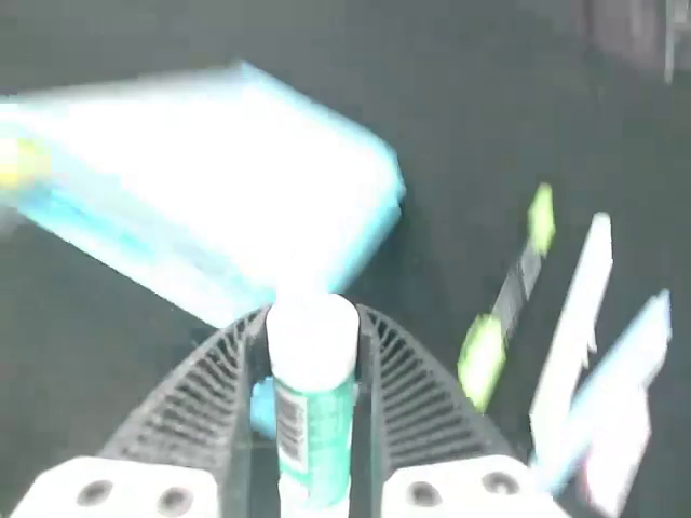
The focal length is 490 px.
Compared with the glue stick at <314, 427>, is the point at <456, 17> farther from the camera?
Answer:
Yes
